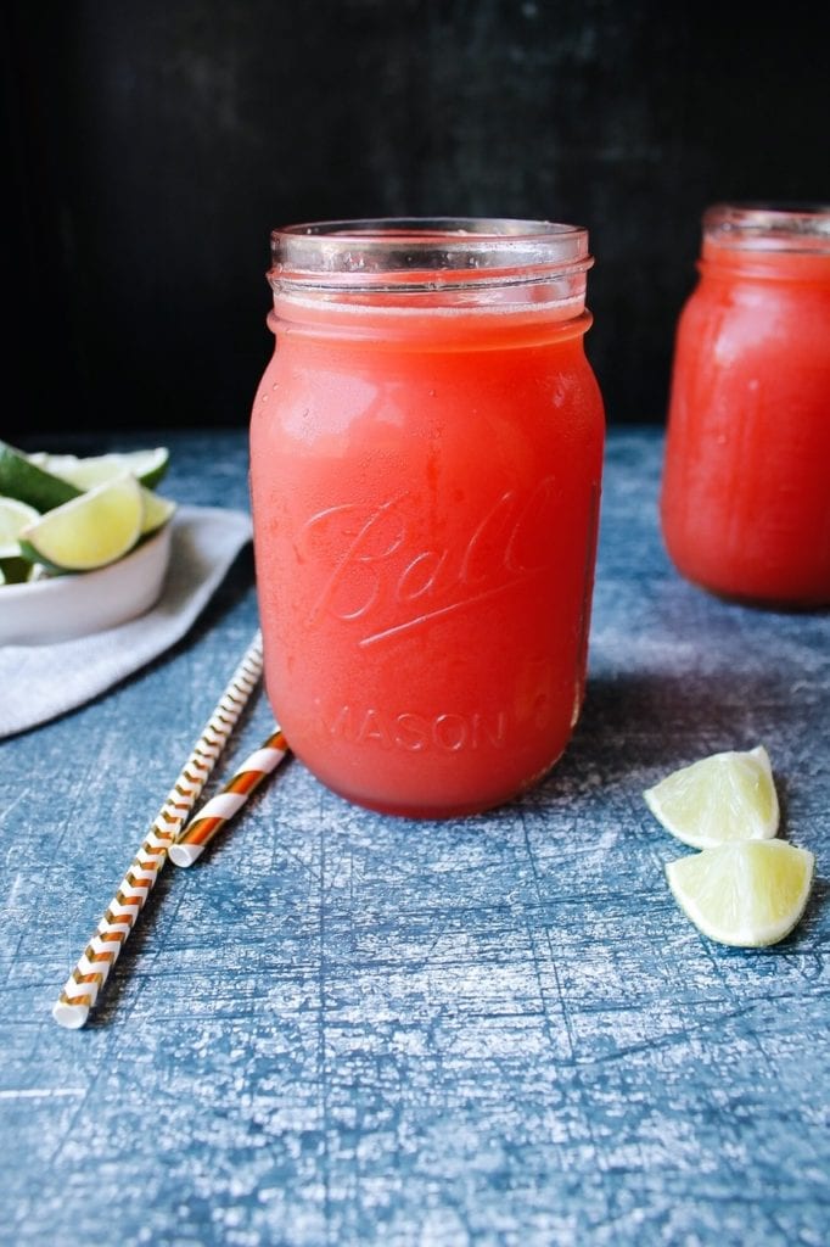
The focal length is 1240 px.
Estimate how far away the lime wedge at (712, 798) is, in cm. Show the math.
Endpoints: (650, 811), (777, 790)
True size ≈ 3.0 cm
Apparent size = √((777 - 650)² + (811 - 790)²) = 129 px
Depth = focal length · true size / apparent size = 1240 · 3.0 / 129 = 28.8 cm
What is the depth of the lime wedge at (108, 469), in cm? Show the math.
Endpoints: (32, 461), (169, 455)
True size ≈ 4.6 cm
Apparent size = √((169 - 32)² + (461 - 455)²) = 137 px
Depth = focal length · true size / apparent size = 1240 · 4.6 / 137 = 41.6 cm
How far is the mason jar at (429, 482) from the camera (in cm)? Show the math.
Endpoints: (425, 218), (425, 817)
True size ≈ 13.0 cm
Apparent size = 817 - 218 = 599 px
Depth = focal length · true size / apparent size = 1240 · 13.0 / 599 = 26.9 cm
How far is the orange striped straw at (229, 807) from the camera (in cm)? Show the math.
Endpoints: (284, 737), (172, 864)
True size ≈ 4.0 cm
Apparent size = √((284 - 172)² + (864 - 737)²) = 169 px
Depth = focal length · true size / apparent size = 1240 · 4.0 / 169 = 29.3 cm
